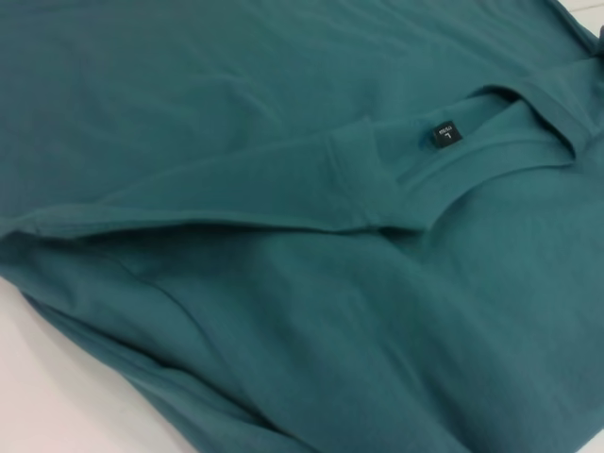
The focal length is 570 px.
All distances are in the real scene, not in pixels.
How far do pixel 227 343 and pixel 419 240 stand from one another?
0.405 feet

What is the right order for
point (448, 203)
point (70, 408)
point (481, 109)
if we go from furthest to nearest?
1. point (481, 109)
2. point (448, 203)
3. point (70, 408)

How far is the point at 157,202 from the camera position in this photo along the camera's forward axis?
284 mm

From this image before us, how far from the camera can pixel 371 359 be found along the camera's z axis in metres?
0.241

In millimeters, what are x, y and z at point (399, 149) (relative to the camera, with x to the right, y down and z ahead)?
(64, -49, 354)

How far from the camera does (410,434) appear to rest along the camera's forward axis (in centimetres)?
22.1

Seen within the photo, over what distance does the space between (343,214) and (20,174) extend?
0.531ft

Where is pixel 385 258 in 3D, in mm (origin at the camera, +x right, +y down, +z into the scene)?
(44, 14, 282)

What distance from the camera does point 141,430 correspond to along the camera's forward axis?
21.3 centimetres

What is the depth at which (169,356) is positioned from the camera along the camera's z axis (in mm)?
229

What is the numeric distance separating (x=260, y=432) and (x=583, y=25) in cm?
50.0

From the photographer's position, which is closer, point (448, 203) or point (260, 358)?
point (260, 358)

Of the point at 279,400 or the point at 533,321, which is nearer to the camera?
the point at 279,400

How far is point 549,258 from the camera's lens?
308 millimetres

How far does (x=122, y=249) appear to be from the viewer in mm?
260

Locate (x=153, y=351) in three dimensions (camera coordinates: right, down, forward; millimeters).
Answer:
(-57, 49, 230)

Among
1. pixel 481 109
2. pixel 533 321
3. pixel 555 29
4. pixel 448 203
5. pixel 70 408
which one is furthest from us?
pixel 555 29

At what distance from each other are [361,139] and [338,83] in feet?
0.190

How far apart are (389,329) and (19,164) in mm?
195

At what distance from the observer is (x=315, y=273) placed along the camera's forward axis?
0.266 metres

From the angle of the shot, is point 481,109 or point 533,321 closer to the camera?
point 533,321

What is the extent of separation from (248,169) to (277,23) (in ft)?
0.545

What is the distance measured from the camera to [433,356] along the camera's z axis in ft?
0.817
